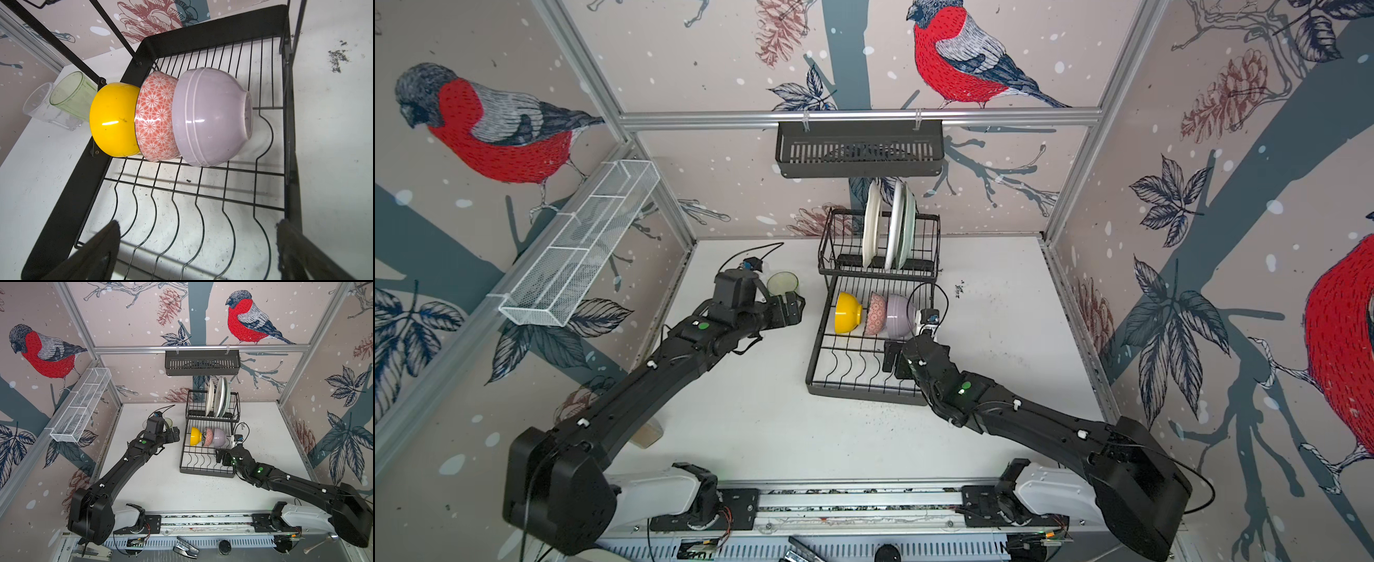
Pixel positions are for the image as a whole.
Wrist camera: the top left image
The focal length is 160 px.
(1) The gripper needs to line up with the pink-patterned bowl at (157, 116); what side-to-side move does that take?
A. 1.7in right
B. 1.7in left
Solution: B
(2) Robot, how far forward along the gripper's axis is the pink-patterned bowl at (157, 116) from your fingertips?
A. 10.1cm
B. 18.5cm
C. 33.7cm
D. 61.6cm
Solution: A
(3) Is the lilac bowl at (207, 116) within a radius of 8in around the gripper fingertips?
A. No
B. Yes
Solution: B
